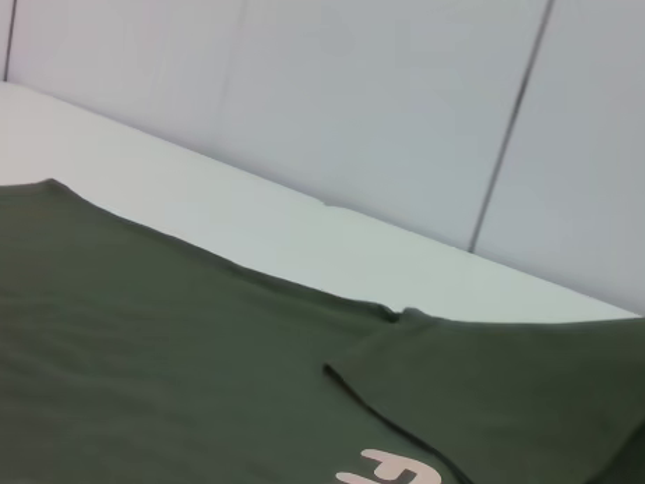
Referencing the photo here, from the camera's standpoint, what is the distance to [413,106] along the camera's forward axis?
1013 millimetres

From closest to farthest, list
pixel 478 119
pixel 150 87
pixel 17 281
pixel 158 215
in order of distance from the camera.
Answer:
pixel 17 281, pixel 158 215, pixel 478 119, pixel 150 87

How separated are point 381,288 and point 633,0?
398mm

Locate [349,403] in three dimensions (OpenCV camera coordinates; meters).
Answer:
(0.017, 0.099, 0.516)

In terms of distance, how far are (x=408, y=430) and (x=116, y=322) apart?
0.204 m

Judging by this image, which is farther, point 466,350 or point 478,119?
point 478,119

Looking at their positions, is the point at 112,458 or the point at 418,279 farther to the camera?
the point at 418,279

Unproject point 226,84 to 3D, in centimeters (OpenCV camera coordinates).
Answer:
(-12.7, -21.0, 114.0)

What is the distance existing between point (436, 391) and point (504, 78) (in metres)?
0.518

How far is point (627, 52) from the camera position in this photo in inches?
35.03

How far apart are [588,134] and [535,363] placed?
1.505 feet

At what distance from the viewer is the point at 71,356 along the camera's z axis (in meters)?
0.495

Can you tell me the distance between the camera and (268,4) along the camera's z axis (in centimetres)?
109.1

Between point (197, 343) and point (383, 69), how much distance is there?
0.567 metres

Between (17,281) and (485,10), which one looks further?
(485,10)

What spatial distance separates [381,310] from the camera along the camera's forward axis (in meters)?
0.657

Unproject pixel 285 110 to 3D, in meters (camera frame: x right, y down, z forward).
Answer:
(-0.048, -0.169, 1.102)

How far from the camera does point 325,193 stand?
1.088 meters

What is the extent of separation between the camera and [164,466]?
406 mm

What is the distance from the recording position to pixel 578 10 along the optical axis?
907 mm

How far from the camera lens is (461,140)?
99.0cm

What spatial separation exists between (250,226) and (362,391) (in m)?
0.382

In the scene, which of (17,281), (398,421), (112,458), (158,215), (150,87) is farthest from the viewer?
(150,87)
